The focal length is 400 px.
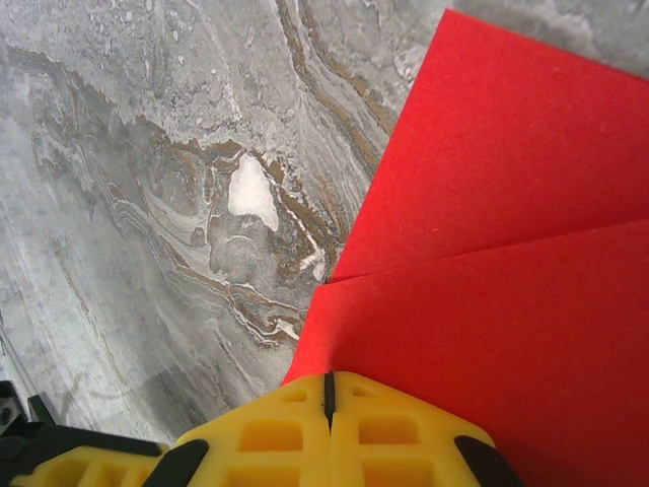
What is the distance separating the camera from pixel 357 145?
78 mm

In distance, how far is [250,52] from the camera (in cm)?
9.4

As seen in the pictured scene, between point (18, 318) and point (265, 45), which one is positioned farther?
point (18, 318)

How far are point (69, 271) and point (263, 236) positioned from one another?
0.203 m

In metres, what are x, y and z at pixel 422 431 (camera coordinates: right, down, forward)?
(0.016, 0.031, 0.065)

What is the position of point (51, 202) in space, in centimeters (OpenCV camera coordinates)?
(-17.2, -2.6, 24.5)

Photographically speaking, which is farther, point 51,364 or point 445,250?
point 51,364

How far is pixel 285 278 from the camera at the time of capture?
101mm

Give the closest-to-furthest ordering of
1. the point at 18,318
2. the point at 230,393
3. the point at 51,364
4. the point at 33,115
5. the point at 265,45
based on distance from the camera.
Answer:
the point at 265,45, the point at 230,393, the point at 33,115, the point at 51,364, the point at 18,318

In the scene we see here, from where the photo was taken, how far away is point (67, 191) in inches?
8.54

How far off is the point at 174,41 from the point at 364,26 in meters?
0.070

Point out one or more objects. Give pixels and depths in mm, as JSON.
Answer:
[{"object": "red paper", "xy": [507, 305], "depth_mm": 62}]

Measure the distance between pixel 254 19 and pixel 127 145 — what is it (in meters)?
0.086

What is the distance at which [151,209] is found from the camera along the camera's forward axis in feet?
0.483

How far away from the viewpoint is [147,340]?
0.176 m

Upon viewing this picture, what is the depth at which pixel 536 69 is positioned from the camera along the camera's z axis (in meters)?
0.053

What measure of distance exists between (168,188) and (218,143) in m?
0.036

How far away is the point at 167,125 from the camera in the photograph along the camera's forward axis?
12.8 cm
